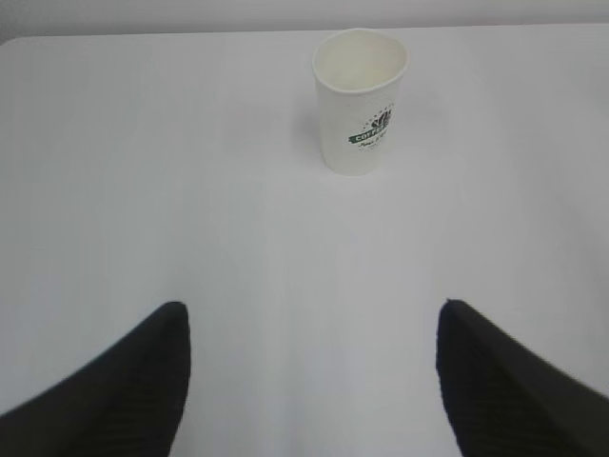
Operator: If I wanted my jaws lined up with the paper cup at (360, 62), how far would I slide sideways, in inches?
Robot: Right: 1.9 inches.
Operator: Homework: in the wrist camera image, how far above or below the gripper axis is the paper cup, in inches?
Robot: Up: 1.8 inches.
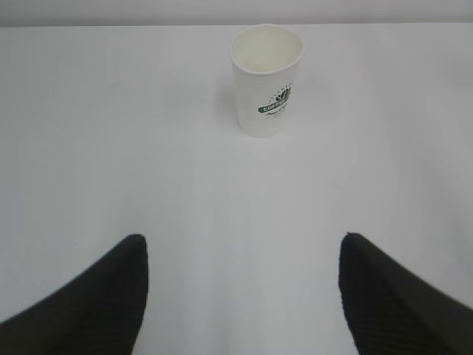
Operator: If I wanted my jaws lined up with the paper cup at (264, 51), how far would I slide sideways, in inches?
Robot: Right: 1.2 inches.
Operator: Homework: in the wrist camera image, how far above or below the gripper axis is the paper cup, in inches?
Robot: Up: 1.7 inches.
